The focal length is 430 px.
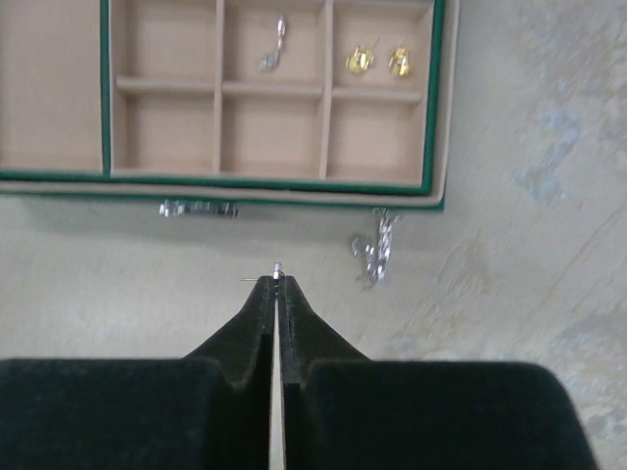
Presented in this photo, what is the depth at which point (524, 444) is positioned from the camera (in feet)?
0.101

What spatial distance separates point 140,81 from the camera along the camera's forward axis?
0.184 meters

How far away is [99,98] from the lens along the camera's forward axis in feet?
0.628

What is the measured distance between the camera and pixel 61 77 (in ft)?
0.624

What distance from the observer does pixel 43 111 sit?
191 mm

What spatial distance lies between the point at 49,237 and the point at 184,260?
3.14 inches

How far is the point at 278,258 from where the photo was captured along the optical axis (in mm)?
255

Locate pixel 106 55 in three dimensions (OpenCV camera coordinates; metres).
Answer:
(-0.090, -0.078, 0.177)

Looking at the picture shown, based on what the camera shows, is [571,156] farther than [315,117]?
Yes

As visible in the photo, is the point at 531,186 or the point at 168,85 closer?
the point at 168,85

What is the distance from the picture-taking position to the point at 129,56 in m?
0.191

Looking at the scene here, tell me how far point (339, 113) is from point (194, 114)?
0.069 meters

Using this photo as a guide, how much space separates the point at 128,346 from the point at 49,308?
0.052 meters

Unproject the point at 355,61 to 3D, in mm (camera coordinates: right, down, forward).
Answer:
(19, -83, 207)

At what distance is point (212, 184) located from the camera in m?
0.190

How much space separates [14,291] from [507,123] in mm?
312

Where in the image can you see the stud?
[277, 271]

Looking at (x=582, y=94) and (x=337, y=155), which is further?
(x=582, y=94)
